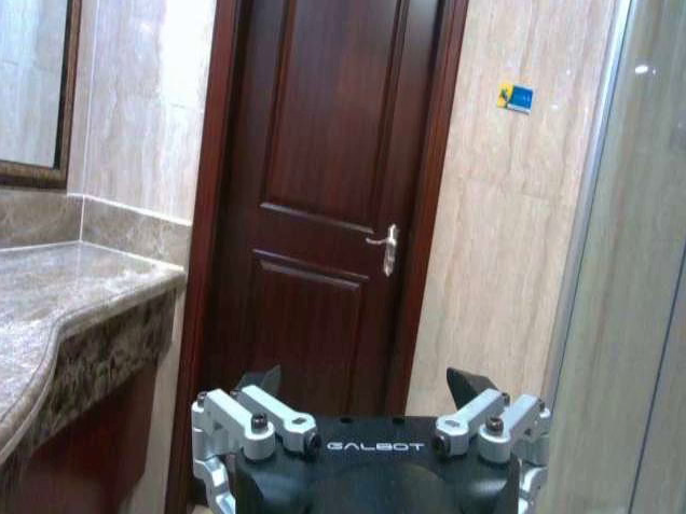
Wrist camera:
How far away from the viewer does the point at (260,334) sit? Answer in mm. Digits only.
1338
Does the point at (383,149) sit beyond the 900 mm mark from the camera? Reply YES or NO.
YES
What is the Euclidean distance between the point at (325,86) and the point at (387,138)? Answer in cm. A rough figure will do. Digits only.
27
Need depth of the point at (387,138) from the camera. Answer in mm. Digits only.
1320
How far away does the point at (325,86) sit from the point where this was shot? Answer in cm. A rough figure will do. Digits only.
131
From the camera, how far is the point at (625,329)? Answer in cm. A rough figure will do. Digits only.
102
